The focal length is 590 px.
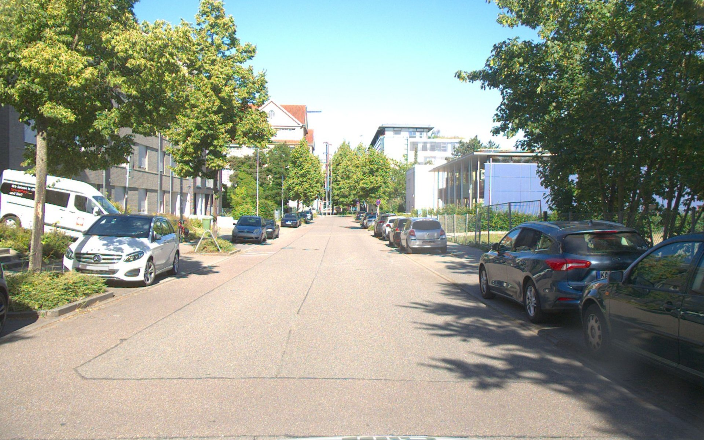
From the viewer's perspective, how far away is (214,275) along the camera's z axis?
633 inches

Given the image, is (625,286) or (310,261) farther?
(310,261)

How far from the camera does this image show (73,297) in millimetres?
10346

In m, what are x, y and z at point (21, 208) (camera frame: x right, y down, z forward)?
(-12.96, -0.31, 22.80)

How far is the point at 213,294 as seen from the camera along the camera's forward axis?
12173 mm

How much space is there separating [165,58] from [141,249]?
4922 mm

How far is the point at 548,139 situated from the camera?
16.8 meters

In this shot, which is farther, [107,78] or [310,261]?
[310,261]

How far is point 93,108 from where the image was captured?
1109cm

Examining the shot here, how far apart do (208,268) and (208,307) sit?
8.73 m

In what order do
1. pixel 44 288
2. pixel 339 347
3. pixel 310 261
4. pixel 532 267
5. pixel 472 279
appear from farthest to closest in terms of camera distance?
pixel 310 261
pixel 472 279
pixel 44 288
pixel 532 267
pixel 339 347

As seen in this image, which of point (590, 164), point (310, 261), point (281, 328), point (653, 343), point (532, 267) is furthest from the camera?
point (310, 261)

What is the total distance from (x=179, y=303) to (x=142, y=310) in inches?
33.7

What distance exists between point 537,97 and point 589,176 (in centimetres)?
410

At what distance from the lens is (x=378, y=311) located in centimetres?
987

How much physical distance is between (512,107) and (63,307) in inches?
524

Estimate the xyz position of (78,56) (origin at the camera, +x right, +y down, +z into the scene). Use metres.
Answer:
(-4.64, -2.53, 9.82)

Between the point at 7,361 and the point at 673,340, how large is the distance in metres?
6.77

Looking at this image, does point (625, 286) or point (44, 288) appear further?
point (44, 288)

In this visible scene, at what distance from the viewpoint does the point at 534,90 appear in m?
17.7

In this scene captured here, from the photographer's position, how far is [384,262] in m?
20.5

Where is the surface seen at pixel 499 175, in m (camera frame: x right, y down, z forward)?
(13.36, -3.67, 55.59)

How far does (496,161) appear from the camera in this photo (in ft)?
196
